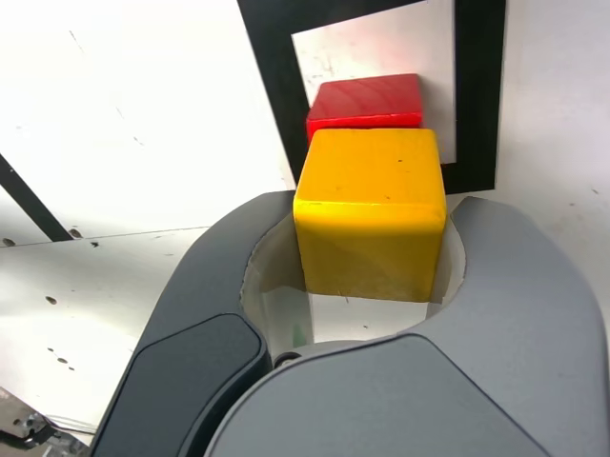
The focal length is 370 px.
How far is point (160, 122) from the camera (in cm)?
18.6
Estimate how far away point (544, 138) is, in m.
0.160
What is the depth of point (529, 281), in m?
0.072
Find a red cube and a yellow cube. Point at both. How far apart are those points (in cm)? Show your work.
Red cube: at (366, 99), depth ≈ 13.9 cm
Yellow cube: at (370, 213), depth ≈ 9.6 cm
Difference in the image plane ≈ 4.5 cm
Depth difference = 13.9 − 9.6 = 4.3 cm
Straight-line distance = √(difference in the image plane² + depth difference²) = √(4.5² + 4.3²) = 6.2 cm
